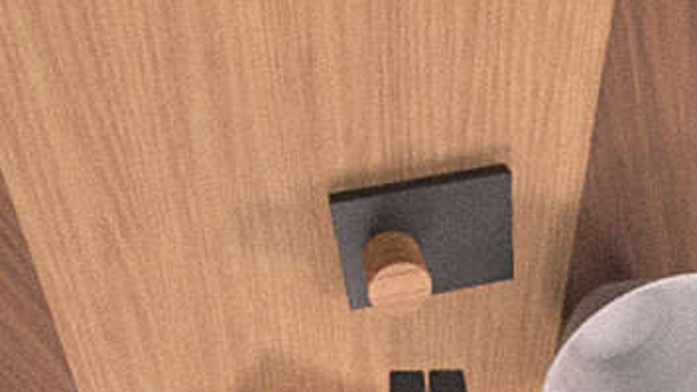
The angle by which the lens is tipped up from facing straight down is 26 deg.
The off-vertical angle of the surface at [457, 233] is 90 deg.
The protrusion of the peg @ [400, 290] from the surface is 2.9 cm.
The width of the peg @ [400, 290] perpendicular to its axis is 2.9 cm.
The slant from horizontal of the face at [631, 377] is 53 deg.
